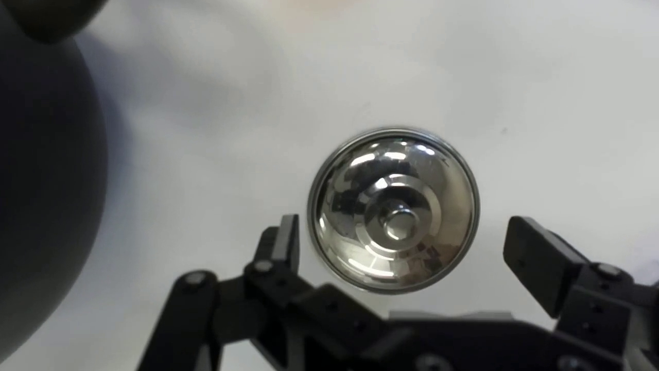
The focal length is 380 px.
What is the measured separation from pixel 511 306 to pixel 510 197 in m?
0.068

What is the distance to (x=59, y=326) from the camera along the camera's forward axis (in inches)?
9.02

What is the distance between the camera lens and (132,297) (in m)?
0.226

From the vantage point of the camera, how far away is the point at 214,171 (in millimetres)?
213

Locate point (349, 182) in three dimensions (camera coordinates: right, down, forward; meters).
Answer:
(0.010, -0.002, 0.211)

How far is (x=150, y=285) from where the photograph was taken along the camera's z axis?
22.5cm

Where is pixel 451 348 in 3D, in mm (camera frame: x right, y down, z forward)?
(27, 36, 85)

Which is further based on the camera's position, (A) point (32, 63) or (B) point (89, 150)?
(B) point (89, 150)

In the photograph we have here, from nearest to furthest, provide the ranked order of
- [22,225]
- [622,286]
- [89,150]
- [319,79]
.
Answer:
[622,286], [22,225], [89,150], [319,79]

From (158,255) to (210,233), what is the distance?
3.4cm

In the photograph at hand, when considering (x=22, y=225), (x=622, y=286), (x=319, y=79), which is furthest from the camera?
(x=319, y=79)

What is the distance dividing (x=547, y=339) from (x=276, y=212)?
156 millimetres

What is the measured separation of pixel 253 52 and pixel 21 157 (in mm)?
115

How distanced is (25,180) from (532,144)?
235 millimetres

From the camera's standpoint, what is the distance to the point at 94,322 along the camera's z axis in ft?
0.750

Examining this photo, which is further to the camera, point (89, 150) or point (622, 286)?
point (89, 150)

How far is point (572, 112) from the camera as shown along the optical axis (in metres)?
0.209

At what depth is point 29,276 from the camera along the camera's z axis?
143 millimetres

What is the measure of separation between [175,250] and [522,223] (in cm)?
18.3

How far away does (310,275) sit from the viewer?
0.734 ft

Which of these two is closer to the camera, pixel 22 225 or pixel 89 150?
pixel 22 225

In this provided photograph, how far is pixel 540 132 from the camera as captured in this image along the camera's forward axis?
21.1 cm

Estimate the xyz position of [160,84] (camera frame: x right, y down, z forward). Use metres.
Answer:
(-0.092, -0.056, 0.205)
